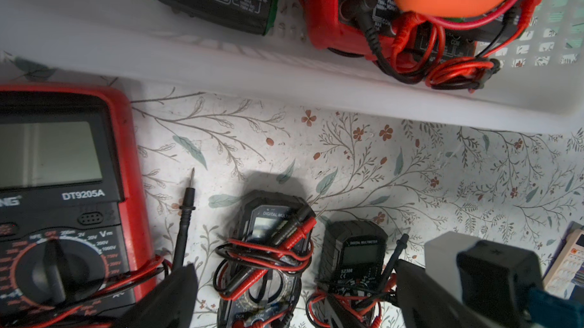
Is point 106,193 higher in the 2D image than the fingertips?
Yes.
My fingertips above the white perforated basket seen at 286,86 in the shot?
No.
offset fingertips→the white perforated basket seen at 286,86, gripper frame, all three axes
0.3 centimetres left / 7.3 centimetres up / 2.2 centimetres forward.
